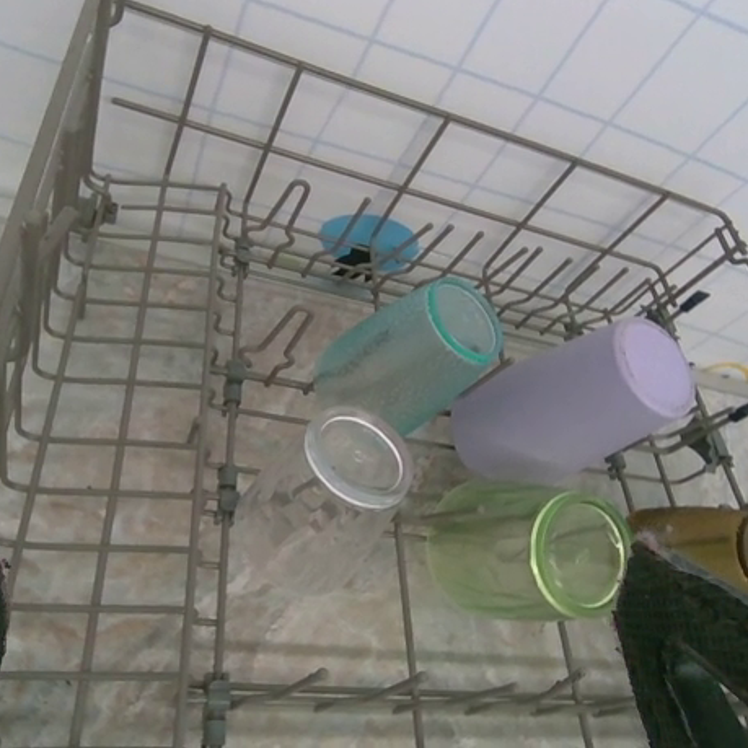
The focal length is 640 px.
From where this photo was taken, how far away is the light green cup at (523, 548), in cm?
about 31.5 cm

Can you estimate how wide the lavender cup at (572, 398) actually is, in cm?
about 7.3 cm

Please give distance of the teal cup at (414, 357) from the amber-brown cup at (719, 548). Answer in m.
about 0.214 m

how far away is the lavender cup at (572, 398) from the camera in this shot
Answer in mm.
about 350 mm

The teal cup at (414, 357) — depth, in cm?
about 34.5 cm

